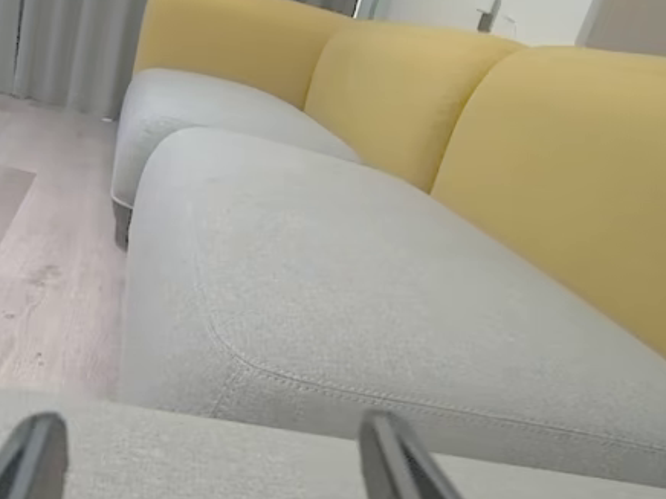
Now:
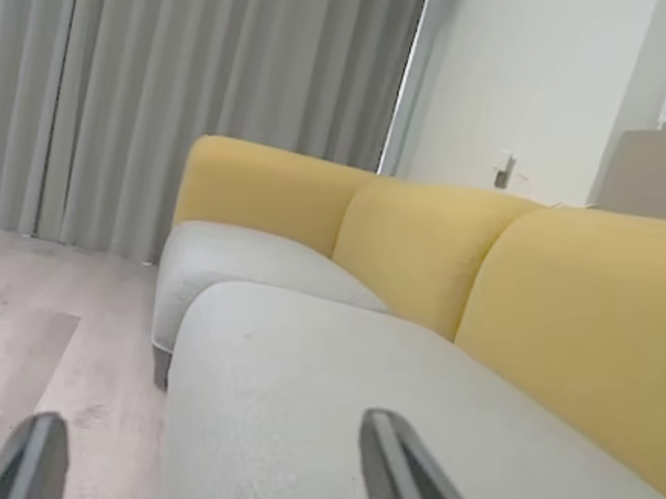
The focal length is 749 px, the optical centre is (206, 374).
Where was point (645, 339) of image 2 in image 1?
[633, 183]
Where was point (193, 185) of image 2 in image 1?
[153, 29]
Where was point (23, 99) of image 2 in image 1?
out of view
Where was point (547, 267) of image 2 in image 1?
[532, 110]
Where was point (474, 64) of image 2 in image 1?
out of view
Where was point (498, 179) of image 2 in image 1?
[482, 21]
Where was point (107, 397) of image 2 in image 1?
[65, 256]
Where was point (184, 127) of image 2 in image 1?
out of view
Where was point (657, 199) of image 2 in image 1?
[650, 39]
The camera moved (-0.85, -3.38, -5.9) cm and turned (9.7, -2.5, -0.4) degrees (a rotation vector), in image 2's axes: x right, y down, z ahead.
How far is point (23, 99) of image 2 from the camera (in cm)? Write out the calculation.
Match in image 1: out of view, so can't triangulate
Depth by eye ≈ 345.3 cm
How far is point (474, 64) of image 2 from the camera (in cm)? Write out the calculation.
Match in image 1: out of view, so can't triangulate
Depth by eye ≈ 273.2 cm
